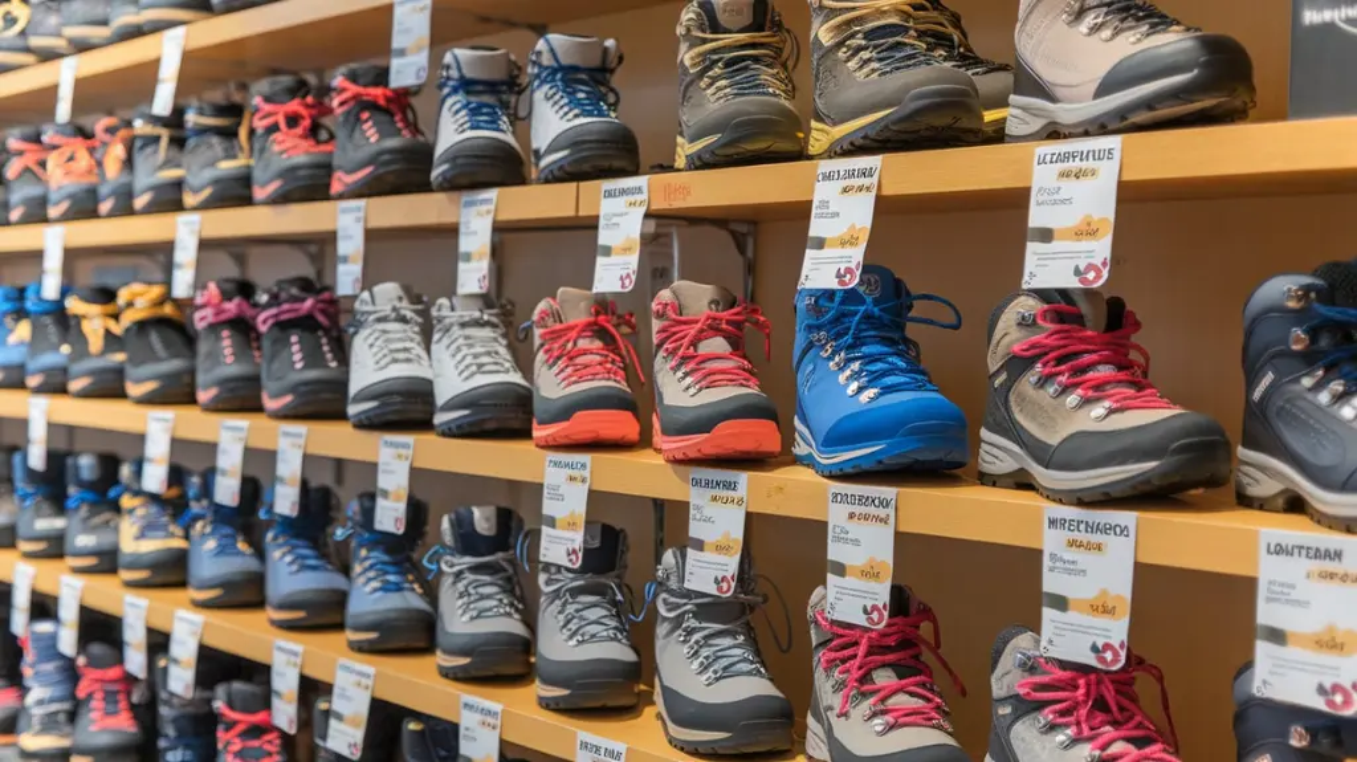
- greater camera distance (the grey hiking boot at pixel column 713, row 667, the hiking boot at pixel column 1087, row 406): the grey hiking boot
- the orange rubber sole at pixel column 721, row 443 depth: 5.6 ft
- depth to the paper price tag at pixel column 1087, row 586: 4.9 ft
